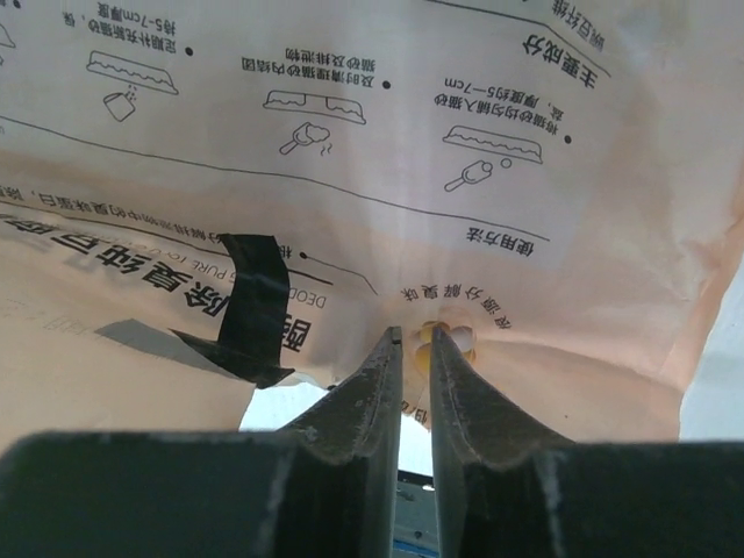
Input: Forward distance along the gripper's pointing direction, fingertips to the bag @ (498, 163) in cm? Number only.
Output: 1.7
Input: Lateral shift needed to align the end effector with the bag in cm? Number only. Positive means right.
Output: 2.0
